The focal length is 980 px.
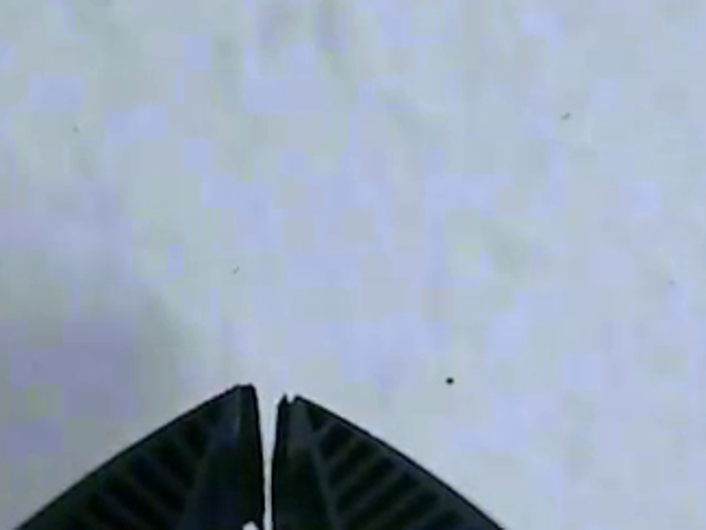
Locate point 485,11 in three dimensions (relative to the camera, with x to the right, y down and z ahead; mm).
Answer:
(20, -39, 152)

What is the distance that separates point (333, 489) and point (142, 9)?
0.259ft

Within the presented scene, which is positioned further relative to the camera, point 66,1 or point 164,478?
point 66,1

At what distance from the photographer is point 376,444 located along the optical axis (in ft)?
0.380

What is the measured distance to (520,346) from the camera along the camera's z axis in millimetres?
152

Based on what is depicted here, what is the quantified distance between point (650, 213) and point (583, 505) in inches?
1.84

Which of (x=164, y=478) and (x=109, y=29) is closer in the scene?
(x=164, y=478)

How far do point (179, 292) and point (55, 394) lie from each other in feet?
0.077

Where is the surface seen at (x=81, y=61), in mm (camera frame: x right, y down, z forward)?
(-40, -30, 145)

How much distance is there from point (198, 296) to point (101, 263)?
0.015 metres

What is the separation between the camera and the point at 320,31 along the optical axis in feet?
0.489

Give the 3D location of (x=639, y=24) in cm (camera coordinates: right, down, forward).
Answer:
(4.5, -3.7, 15.5)

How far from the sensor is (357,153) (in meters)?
0.149

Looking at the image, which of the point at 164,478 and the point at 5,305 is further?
the point at 5,305

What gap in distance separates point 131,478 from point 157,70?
0.214 feet

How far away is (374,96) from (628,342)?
0.055 m

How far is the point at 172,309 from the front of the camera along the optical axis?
146 millimetres

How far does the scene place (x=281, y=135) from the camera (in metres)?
0.148

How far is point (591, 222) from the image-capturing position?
0.154 metres

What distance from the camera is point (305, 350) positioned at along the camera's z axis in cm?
14.8

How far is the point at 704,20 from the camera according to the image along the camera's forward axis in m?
0.156
